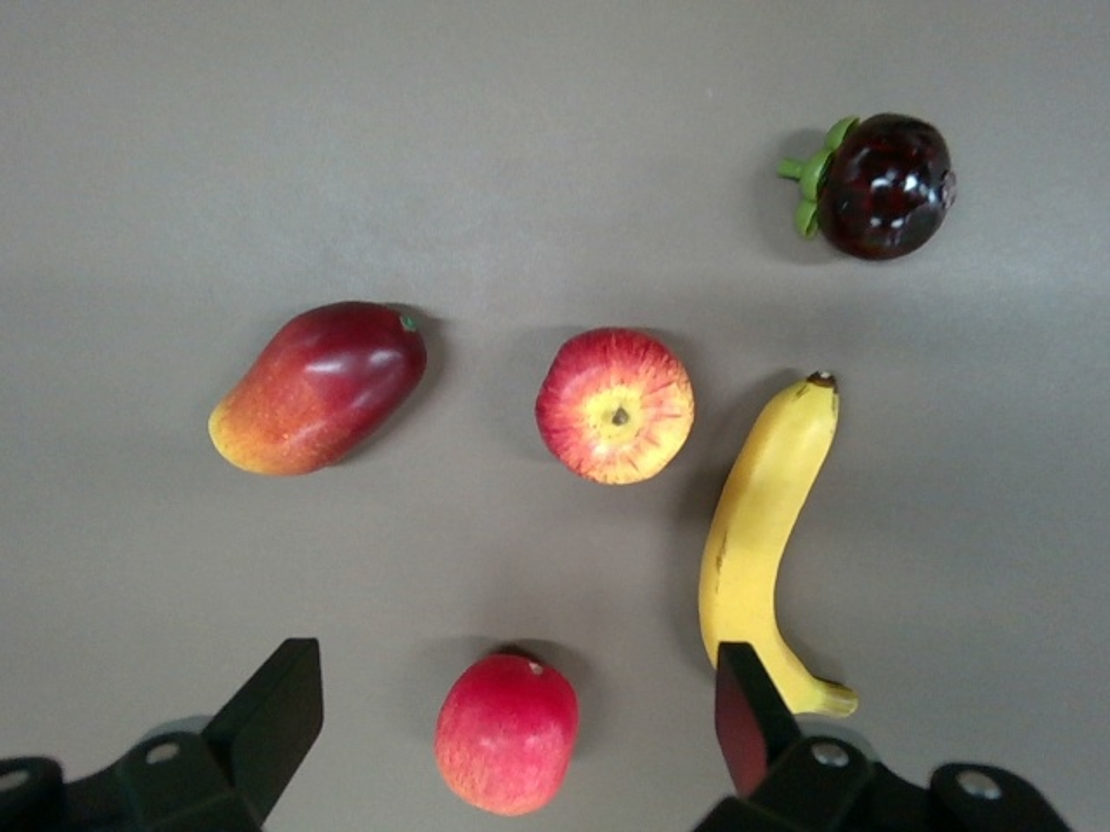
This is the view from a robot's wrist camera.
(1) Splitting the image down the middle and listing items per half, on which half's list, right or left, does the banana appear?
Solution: right
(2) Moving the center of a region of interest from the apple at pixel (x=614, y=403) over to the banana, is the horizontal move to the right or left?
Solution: right
